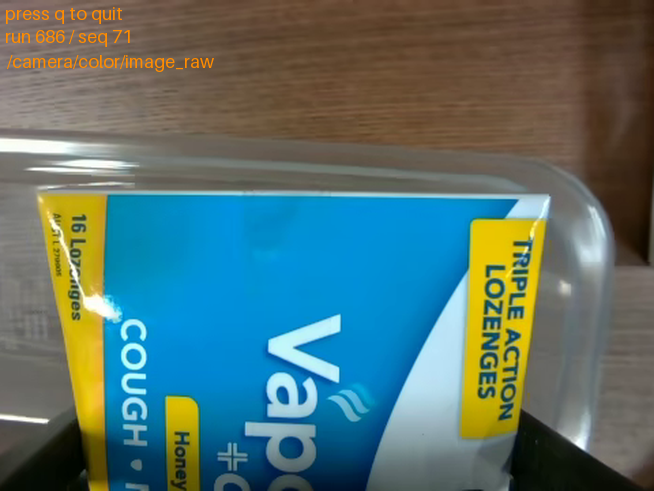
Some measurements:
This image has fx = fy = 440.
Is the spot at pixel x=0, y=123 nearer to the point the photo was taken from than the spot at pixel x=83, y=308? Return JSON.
{"estimate": false}
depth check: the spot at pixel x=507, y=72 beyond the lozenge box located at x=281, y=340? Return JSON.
{"estimate": true}
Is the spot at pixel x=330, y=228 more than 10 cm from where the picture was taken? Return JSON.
{"estimate": false}
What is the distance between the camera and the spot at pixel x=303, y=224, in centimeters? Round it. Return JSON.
{"estimate_cm": 7}
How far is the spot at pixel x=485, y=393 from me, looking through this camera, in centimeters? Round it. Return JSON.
{"estimate_cm": 7}
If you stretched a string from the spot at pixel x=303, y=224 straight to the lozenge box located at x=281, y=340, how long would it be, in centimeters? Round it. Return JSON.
{"estimate_cm": 2}
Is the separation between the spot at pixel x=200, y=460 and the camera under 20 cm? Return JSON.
{"estimate": true}
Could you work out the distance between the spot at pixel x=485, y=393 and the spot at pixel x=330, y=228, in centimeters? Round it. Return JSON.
{"estimate_cm": 4}
